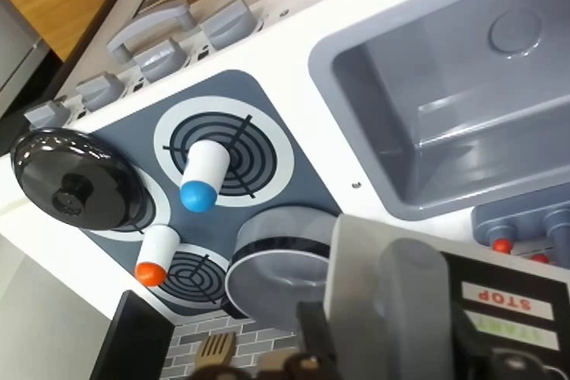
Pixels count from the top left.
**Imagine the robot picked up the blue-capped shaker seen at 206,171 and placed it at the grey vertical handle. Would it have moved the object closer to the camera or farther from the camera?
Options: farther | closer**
closer

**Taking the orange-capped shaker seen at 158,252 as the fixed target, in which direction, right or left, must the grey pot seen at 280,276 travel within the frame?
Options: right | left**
left

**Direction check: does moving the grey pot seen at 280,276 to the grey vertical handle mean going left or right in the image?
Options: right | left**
right

